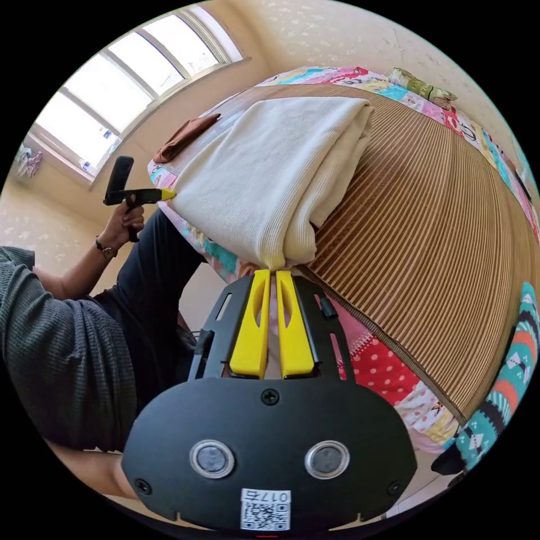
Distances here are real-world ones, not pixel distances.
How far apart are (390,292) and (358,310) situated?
51 millimetres

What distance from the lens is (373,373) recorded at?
15.6 cm

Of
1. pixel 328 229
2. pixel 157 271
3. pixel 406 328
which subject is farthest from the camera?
pixel 157 271

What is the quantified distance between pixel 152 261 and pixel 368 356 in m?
0.510

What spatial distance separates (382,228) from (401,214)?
0.165 ft

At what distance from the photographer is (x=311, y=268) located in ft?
0.707

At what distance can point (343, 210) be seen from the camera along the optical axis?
8.78 inches

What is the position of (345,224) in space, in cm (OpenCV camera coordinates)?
(11.3, -7.7, 21.6)

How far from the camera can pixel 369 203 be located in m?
0.212

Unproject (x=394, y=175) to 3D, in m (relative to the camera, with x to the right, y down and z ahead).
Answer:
(0.233, -0.190, 0.208)

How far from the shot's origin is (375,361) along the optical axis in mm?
158

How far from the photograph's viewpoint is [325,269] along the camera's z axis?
0.209m

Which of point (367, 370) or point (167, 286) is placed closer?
point (367, 370)

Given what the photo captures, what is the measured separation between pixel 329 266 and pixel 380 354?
137mm

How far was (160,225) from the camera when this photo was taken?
390mm

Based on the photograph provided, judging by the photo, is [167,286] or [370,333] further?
[167,286]

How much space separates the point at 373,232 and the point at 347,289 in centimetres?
9.7

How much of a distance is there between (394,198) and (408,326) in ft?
0.670

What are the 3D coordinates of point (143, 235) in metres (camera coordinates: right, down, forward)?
(-0.394, -0.124, 0.388)

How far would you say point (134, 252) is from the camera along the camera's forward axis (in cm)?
37.3

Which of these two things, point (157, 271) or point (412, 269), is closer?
point (412, 269)

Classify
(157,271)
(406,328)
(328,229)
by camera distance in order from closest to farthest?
1. (406,328)
2. (328,229)
3. (157,271)

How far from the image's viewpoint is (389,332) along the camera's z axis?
15.8 centimetres
